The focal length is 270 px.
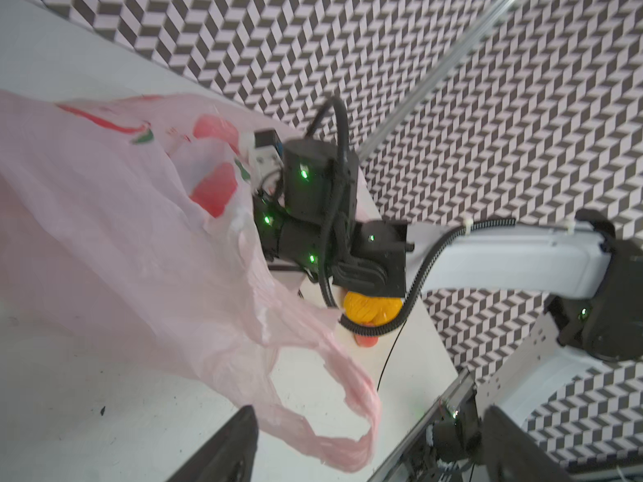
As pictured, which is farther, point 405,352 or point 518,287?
point 405,352

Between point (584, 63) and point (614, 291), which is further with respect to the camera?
point (584, 63)

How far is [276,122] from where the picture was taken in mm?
732

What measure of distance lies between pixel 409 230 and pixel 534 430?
2.299 feet

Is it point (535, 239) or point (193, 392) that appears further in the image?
point (193, 392)

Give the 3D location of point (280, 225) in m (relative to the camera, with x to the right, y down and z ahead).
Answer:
(-0.040, -0.013, 0.303)

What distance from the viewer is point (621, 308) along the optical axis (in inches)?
8.17

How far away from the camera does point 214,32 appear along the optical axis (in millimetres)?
553

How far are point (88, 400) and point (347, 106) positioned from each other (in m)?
0.765

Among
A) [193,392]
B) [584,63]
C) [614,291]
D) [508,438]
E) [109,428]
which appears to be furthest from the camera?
[584,63]

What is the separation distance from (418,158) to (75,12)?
0.743 m

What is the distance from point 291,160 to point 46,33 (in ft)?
1.311

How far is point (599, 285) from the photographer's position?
0.713 ft

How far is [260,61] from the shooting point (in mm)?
617

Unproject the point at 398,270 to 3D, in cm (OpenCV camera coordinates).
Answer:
(7.8, 2.8, 26.1)

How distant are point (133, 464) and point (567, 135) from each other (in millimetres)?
892

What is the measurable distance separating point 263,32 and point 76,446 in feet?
2.071

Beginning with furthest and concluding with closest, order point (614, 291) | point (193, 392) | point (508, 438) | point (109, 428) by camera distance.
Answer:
point (193, 392)
point (109, 428)
point (614, 291)
point (508, 438)

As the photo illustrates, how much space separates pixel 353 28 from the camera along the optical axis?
2.039 ft

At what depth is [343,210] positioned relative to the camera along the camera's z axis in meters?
0.267

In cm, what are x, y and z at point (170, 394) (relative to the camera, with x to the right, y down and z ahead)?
(-14.6, 14.2, 28.2)

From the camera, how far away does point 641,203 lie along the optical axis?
0.480 metres

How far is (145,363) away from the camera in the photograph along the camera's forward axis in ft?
0.935
